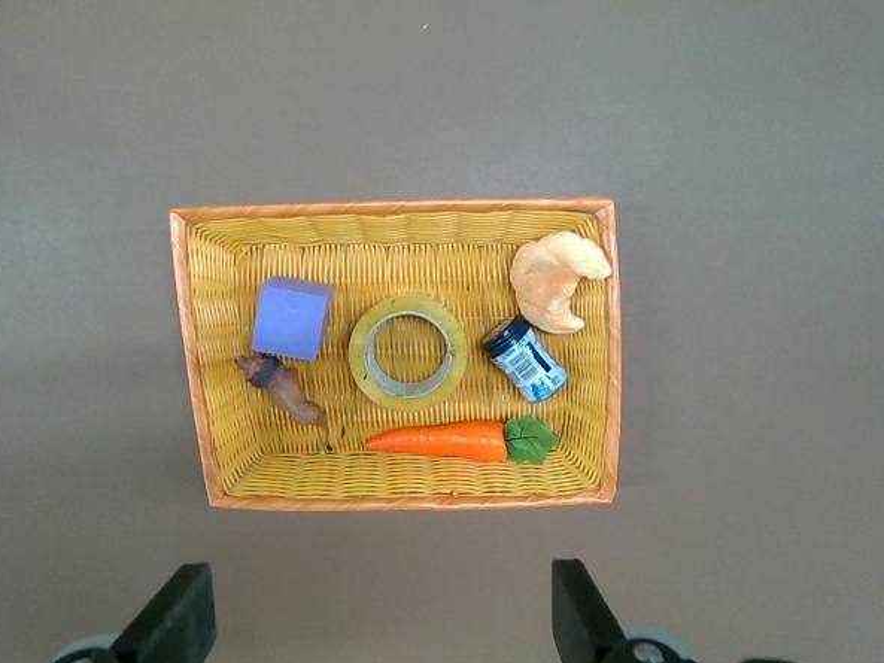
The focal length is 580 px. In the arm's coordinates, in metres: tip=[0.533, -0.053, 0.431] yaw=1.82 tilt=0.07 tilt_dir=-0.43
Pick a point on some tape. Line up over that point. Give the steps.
Tape: pixel (407, 352)
Spot straight below the gripper: (425, 346)
Gap right in the image ≈ -0.018 m
Gap up in the image ≈ -0.005 m
Image right, in the arm's axes = (cos(yaw), sin(yaw)) = (cos(1.82), sin(1.82)) = (-0.247, 0.969)
Image up, in the arm's axes = (-sin(yaw), cos(yaw)) = (-0.969, -0.247)
Move = gap right × image right + gap up × image up = -0.018 × (-0.247, 0.969) + (-0.005) × (-0.969, -0.247) = (0.009, -0.016) m
Goal = tip + move = (0.533, -0.053) + (0.009, -0.016) = (0.542, -0.069) m
Distance to move = √(0.009² + (-0.016)²) = 0.018 m
Lined up to begin with (within 0.02 m)? 0.018 < 0.02, so yes
